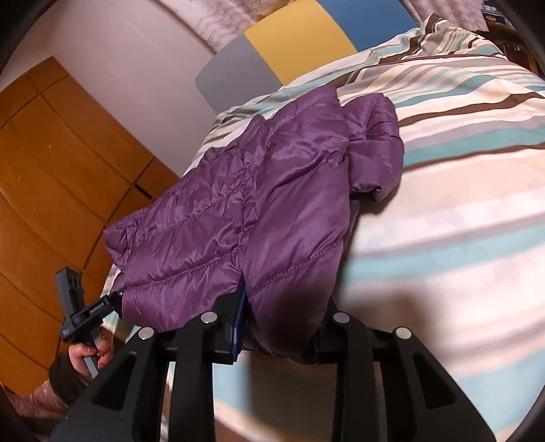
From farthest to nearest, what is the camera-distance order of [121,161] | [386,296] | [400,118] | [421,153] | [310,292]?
1. [121,161]
2. [400,118]
3. [421,153]
4. [386,296]
5. [310,292]

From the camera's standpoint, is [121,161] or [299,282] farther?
[121,161]

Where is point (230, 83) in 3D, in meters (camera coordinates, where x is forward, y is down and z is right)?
(0.879, -0.748, -0.217)

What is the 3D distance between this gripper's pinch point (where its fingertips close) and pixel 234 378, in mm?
93

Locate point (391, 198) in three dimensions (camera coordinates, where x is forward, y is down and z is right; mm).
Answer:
(150, -24, 96)

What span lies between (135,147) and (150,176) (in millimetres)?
335

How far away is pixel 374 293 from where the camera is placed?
0.119 meters

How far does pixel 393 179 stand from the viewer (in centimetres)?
13.4

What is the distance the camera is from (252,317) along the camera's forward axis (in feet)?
0.319

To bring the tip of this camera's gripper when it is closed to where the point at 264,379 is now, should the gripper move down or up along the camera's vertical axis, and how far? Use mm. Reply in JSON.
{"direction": "down", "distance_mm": 75}

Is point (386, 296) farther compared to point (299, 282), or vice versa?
point (386, 296)

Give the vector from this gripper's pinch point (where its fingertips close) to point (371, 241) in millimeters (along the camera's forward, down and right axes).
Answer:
(12, -27, 71)

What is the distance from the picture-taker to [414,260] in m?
0.112

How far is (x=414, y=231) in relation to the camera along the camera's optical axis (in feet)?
0.402

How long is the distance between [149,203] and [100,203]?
1.483 ft

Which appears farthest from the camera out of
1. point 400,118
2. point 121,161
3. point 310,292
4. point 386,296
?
point 121,161

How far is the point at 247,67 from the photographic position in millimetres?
805

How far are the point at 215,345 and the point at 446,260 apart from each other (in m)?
0.136

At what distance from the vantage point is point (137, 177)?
4.898 ft

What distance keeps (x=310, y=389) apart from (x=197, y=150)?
6.062ft

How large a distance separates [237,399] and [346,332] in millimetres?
123

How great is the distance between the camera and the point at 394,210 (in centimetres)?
14.3

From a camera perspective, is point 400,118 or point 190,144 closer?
point 400,118

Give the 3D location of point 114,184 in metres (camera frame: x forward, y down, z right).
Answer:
(1.296, -0.344, -1.258)

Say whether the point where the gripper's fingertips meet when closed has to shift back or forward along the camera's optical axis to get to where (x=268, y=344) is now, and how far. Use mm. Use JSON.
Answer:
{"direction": "back", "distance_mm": 37}

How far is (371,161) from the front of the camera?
0.139m
